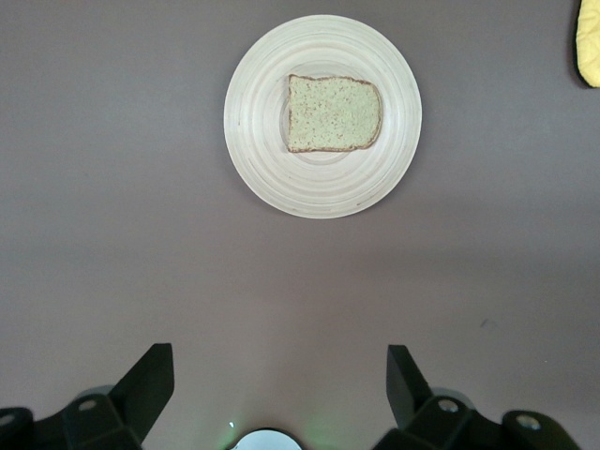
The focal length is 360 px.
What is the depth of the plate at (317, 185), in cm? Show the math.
Real span ≈ 30.0 cm
Edges: (224, 116), (421, 116)
Apparent span = 421 - 224 = 197 px
Distance from the camera = focal length × real span / apparent span = 360 × 30.0 / 197 = 54.8 cm
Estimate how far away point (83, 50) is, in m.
0.59
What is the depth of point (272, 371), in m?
0.69
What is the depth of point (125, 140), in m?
0.61
